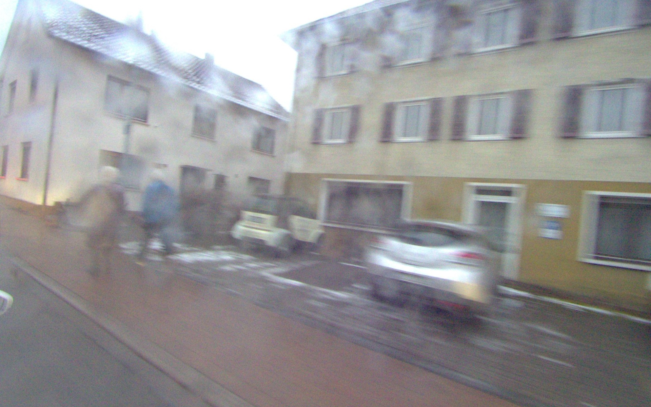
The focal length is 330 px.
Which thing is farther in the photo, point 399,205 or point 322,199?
point 322,199

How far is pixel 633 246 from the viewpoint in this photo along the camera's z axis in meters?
7.49

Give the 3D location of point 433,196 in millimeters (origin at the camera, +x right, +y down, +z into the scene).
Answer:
(3103, -449, 9780)

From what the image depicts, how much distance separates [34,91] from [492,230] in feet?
57.8

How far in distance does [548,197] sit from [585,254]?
4.88 ft

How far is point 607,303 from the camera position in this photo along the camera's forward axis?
24.6 feet

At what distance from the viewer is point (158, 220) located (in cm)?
582

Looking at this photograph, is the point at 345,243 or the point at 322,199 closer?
the point at 345,243

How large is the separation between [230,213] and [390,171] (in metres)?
5.09

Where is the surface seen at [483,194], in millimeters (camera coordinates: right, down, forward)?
(4386, -475, 9359)

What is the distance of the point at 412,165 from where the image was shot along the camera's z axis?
10.2 m

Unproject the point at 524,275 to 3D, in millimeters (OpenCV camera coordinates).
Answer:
(4988, 1522, 8453)

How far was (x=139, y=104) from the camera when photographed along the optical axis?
13890 mm

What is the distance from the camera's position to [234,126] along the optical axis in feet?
55.3

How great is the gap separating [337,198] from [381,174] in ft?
7.18

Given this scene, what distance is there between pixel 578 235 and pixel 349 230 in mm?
5804

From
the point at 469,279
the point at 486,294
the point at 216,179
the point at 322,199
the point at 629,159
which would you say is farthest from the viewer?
the point at 216,179

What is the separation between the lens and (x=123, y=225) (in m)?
5.66

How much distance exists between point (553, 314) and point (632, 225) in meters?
3.53

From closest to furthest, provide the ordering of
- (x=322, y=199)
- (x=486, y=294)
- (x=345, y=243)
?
1. (x=486, y=294)
2. (x=345, y=243)
3. (x=322, y=199)

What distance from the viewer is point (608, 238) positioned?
792 cm

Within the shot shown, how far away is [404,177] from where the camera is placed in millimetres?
10264
